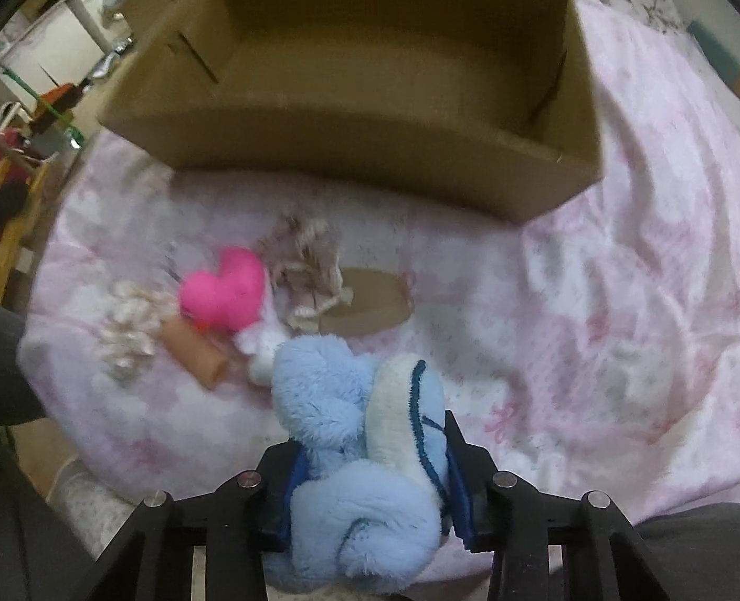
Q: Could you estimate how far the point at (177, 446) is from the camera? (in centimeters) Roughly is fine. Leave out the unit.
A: 16
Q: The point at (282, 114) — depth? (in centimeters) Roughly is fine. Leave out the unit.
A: 14
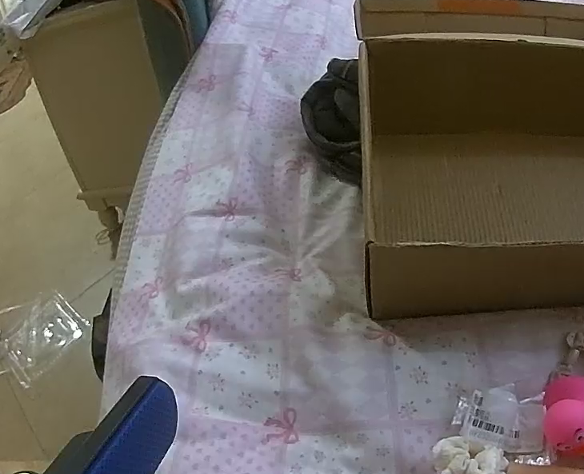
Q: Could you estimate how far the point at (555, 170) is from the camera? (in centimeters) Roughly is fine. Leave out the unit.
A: 38
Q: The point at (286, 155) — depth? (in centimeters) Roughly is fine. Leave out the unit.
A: 47
